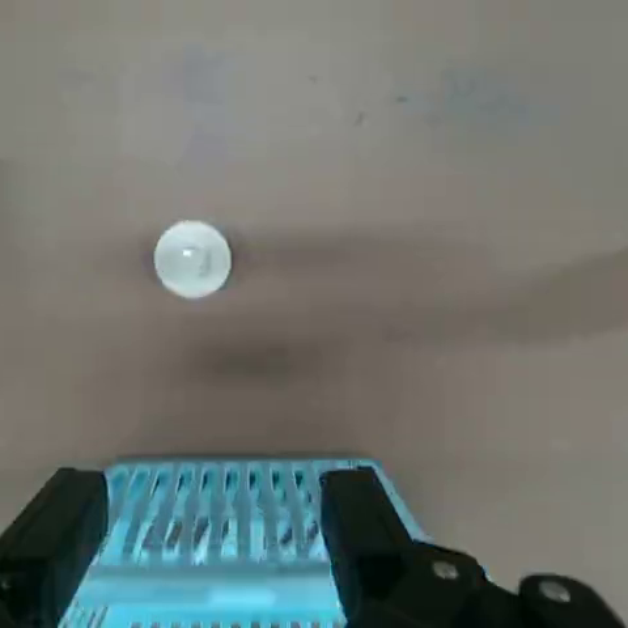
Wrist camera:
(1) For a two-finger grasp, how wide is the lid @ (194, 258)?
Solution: 0.062 m
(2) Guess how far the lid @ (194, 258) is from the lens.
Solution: 0.397 m
